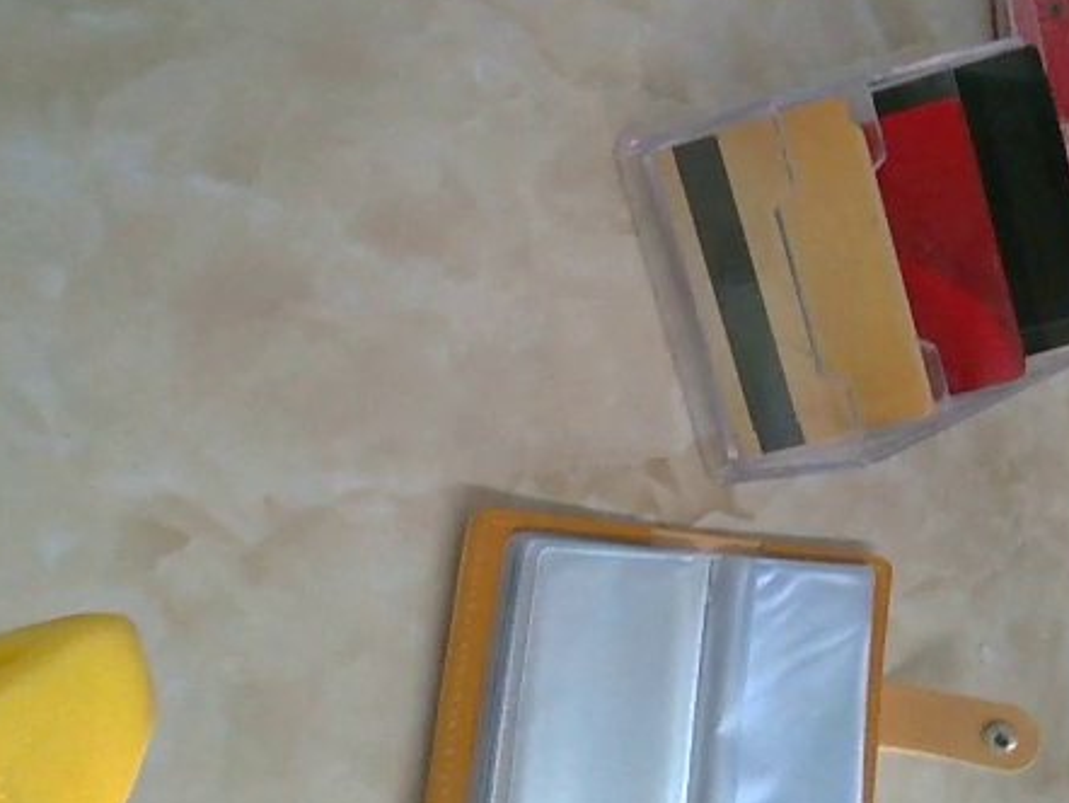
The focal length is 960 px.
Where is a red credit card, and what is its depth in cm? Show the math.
Position in the image: (929, 175)
Edge pixels: (911, 108), (981, 387)
Size in pixels = √((981 − 911)² + (387 − 108)²) = 288 px
Physical size ≈ 8.4 cm
Distance from the camera = focal length × physical size ÷ size in pixels = 960 × 8.4 ÷ 288 = 28.0 cm
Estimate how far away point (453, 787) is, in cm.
22.1
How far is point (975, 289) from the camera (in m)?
0.28
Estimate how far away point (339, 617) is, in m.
0.21
